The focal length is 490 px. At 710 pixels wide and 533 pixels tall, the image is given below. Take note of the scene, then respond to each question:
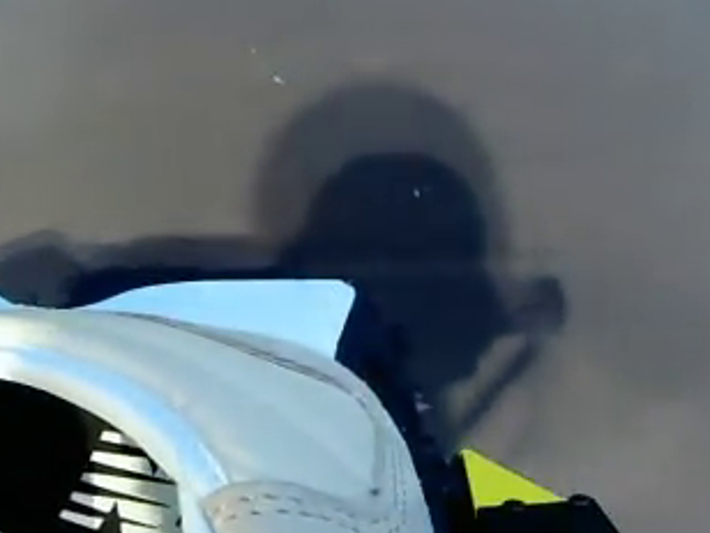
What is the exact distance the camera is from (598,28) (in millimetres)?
184

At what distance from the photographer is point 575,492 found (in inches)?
7.72

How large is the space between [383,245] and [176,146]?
0.101 meters

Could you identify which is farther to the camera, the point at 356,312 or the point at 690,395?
the point at 690,395

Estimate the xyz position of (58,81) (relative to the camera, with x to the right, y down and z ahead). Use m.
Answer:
(-0.154, -0.092, 0.203)

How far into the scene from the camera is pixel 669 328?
190mm

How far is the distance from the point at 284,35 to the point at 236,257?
97 millimetres

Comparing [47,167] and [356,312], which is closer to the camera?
[356,312]

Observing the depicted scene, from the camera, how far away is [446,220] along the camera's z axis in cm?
19.4

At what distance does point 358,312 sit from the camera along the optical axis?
4.86 inches

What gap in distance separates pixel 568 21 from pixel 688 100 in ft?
0.230

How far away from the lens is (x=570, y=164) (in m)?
0.189

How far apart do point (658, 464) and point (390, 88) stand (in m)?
0.219

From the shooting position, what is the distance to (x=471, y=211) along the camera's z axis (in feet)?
0.634

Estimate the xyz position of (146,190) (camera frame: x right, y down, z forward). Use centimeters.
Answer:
(-9.4, -3.3, 20.2)

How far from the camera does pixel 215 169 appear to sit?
0.199m
